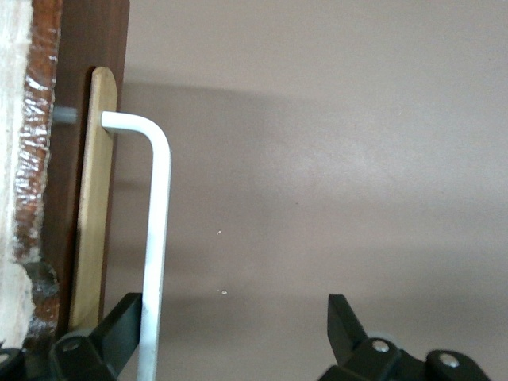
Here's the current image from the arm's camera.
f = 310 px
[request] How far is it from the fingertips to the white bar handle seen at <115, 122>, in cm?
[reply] Close to 11.1 cm.
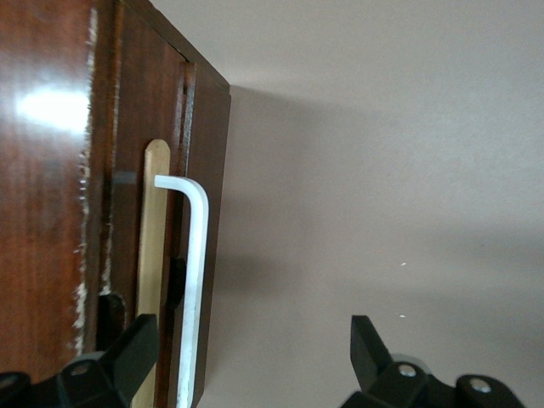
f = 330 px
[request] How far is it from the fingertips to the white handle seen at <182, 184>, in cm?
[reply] Close to 9.2 cm.
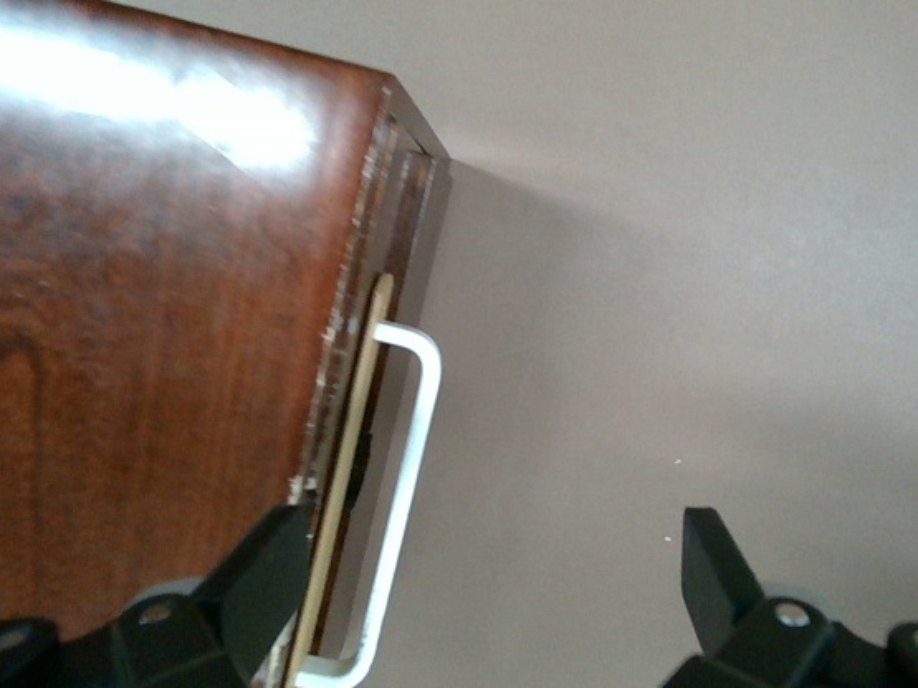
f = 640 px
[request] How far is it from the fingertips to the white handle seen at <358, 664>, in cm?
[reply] Close to 16.7 cm.
